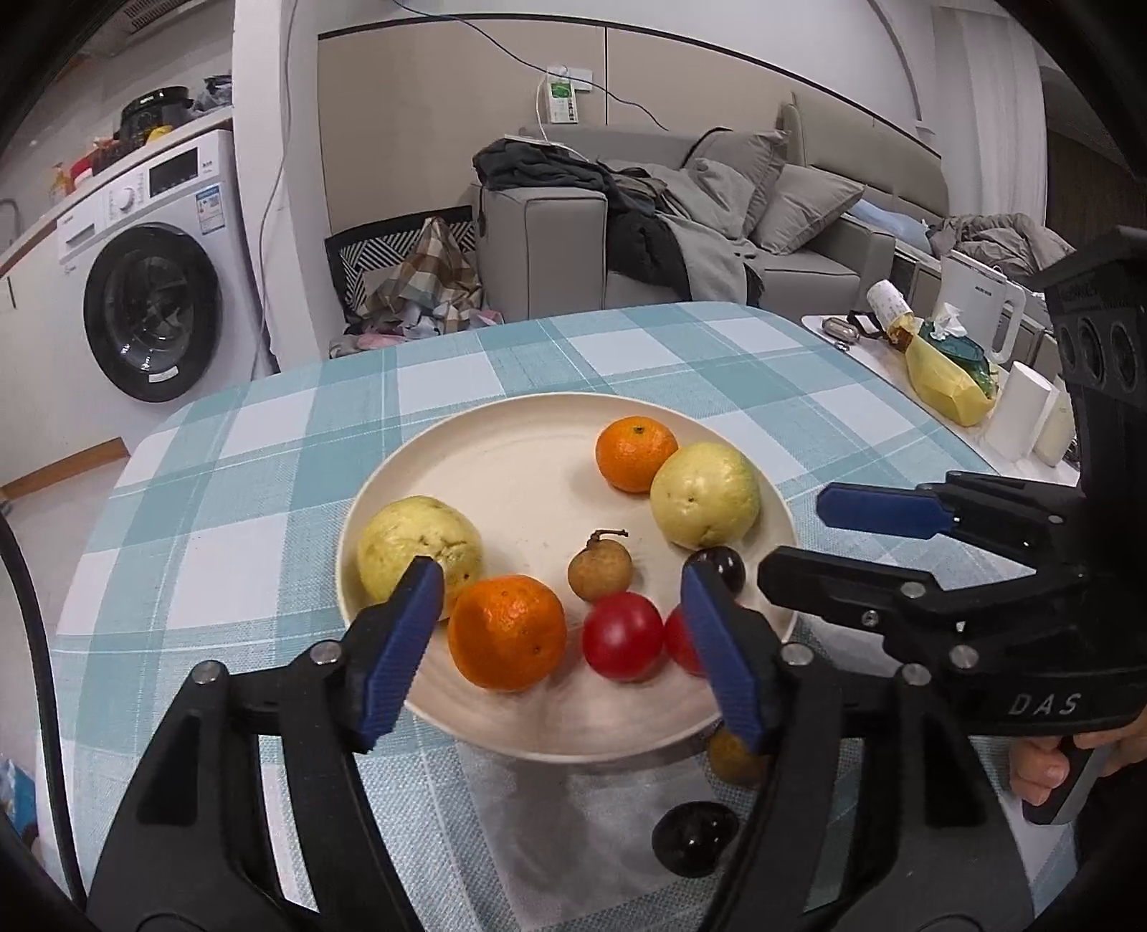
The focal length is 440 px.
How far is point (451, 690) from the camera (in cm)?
13.7
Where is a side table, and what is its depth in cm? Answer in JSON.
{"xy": [887, 363], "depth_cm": 57.7}
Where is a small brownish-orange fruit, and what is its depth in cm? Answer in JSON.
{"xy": [732, 758], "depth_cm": 10.3}
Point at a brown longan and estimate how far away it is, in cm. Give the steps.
Location: (601, 571)
Edges: (568, 583), (631, 557)
Size in the image = √((631 - 568)² + (583 - 557)²) = 68 px
Physical size ≈ 2.6 cm
Distance = focal length × physical size / size in the image = 440 × 2.6 / 68 = 16.8 cm
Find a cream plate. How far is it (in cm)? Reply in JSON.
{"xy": [516, 464], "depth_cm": 23.6}
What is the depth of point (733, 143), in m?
1.07
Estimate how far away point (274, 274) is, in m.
0.85
